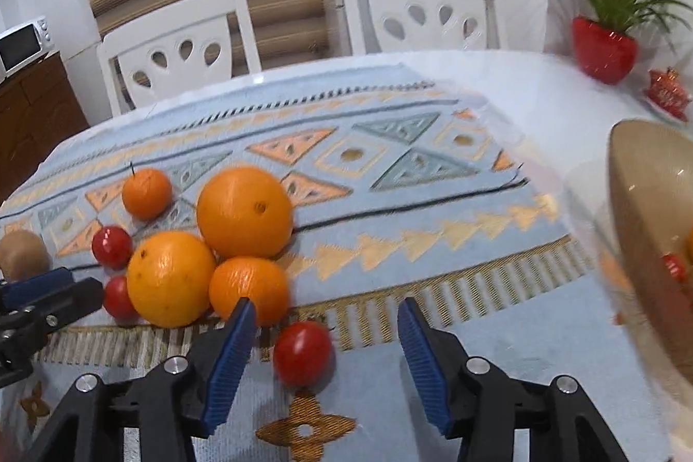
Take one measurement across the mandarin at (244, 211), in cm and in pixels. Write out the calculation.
True size ≈ 5.7 cm
Edge pixels: (196, 211), (292, 211)
Size in the image = 292 - 196 = 96 px
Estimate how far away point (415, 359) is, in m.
0.10
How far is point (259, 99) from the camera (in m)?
0.38
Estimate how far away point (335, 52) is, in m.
1.27
